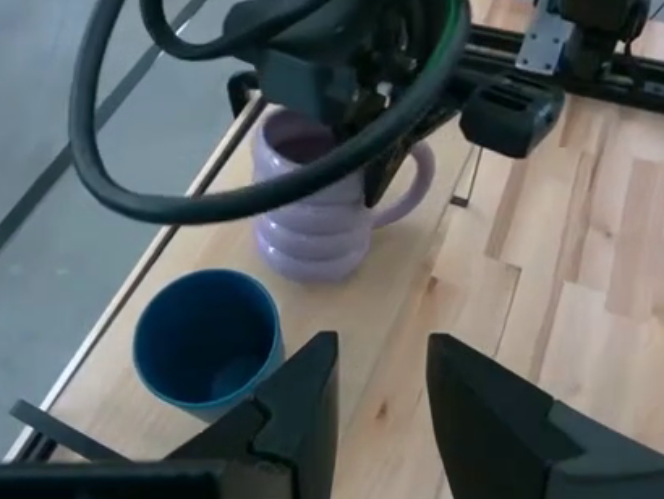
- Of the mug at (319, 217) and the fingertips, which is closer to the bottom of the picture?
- The fingertips are nearer the bottom of the picture than the mug at (319, 217).
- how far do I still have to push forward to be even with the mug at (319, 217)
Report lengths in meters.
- The mug at (319, 217) is 0.216 meters ahead.
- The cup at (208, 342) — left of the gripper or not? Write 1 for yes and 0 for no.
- 1
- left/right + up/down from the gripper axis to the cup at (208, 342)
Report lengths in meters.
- Shift 0.092 meters left and 0.106 meters down.
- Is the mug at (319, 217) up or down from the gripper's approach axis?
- The gripper should go down.
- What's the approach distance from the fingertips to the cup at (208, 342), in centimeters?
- Approx. 19.9 centimeters.
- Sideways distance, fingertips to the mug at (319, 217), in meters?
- 0.021 meters left or so.
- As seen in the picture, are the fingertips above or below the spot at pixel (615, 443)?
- In the picture, the fingertips are above the spot at pixel (615, 443).
